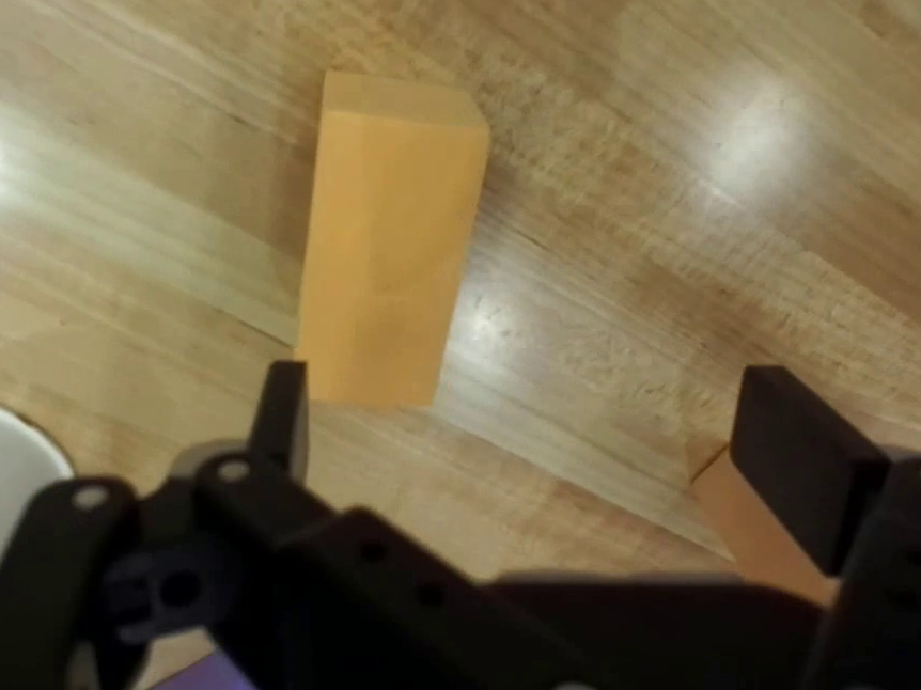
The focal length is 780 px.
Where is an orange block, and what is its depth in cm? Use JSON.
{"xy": [404, 130], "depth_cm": 16.3}
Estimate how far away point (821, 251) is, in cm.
23.5
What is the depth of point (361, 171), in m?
0.167
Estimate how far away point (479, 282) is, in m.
0.229
